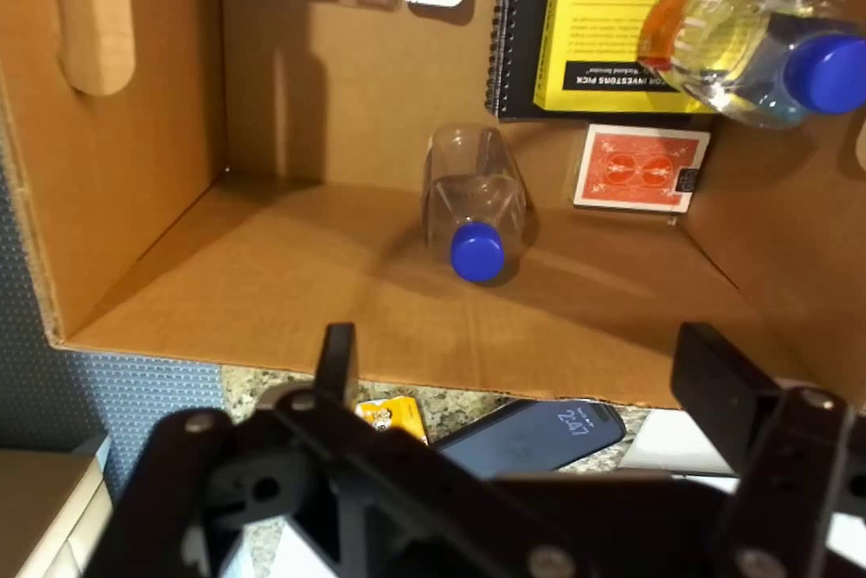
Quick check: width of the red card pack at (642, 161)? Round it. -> 0.09 m
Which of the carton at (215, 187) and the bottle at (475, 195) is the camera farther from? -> the carton
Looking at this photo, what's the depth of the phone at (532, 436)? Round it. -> 0.47 m
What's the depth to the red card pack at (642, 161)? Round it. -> 0.45 m
